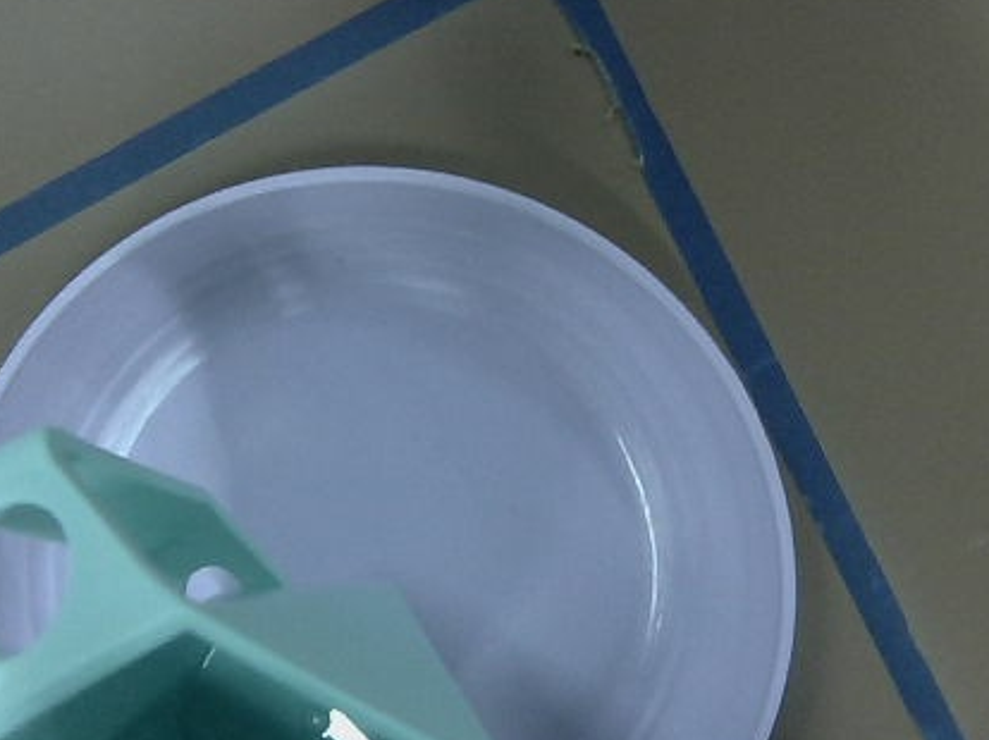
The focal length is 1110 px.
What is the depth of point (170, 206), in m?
0.275
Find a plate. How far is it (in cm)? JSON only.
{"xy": [431, 387], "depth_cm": 27.6}
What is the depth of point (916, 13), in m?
0.270
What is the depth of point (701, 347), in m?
0.253
